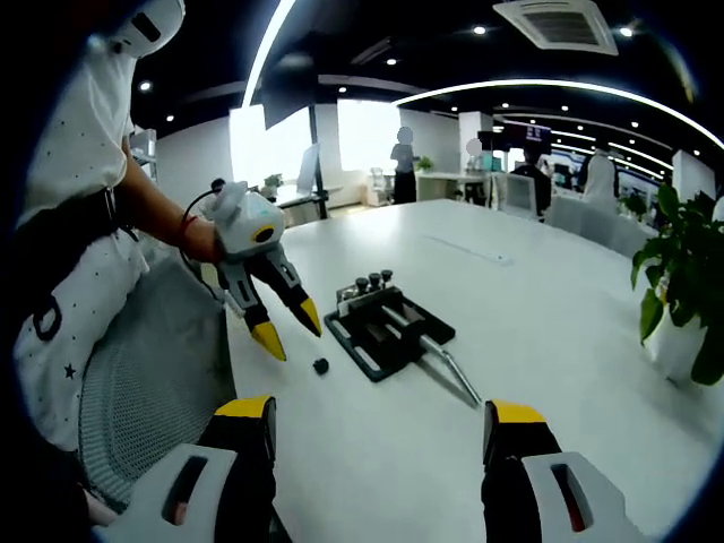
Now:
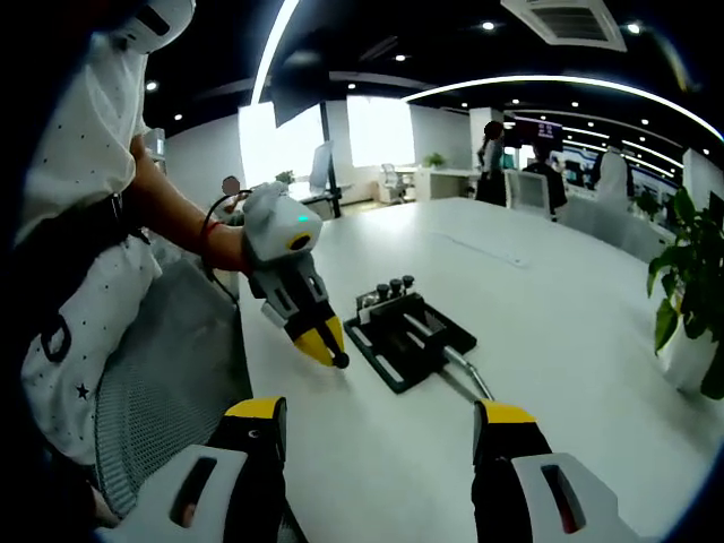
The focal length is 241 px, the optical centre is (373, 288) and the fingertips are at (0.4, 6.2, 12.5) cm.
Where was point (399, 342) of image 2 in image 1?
[377, 333]
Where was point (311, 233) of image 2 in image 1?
[275, 226]
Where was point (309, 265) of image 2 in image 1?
[280, 254]
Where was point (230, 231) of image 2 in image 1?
[206, 225]
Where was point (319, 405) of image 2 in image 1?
[299, 395]
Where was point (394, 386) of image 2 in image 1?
[371, 375]
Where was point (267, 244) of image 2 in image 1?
[234, 237]
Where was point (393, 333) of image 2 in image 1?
[371, 325]
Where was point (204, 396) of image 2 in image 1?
[190, 389]
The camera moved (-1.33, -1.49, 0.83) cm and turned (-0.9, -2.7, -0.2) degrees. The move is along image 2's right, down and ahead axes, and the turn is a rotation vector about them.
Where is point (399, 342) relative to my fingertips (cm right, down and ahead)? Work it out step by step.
Same point in image 1: (377, 333)
Lens distortion: small
Without the rotation = (377, 333) rotated by (0.9, 2.7, 0.2) degrees = (388, 329)
Disparity in y = 329 - 342 = -13 px
Pixels from centre = 329 - 288 = 41 px
Depth = (focal length × move down - pixels from centre × move ahead) / disparity = (241 × (-1.49) - 41 × 0.83) / (-13) = (-359.09 - 34.03) / (-13) = -393.12 / (-13) = 30.2 cm
Right of the camera = (x - centre x) × depth / focal length = (399 - 373) × 30.2 / 241 = 3.3 cm
Down from the camera = (y - centre y) × depth / focal length = (342 - 288) × 30.2 / 241 = 6.8 cm
Offset = (right, down, depth) - fingertips = (3.3, 6.8, 30.2) - (0.4, 6.2, 12.5) = (2.9, 0.6, 17.7) cm
Between the fingers? no
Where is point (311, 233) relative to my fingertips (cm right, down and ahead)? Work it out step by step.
Same point in image 1: (275, 226)
Lens distortion: too large to triangulate
Depth by eye ≈ 23.3 cm
Right of the camera ≈ -6.3 cm
Down from the camera ≈ -5.5 cm
Offset = (right, down, depth) - fingertips = (-6.3, -5.5, 23.3) - (0.4, 6.2, 12.5) = (-6.7, -11.7, 10.8) cm
Between the fingers? no
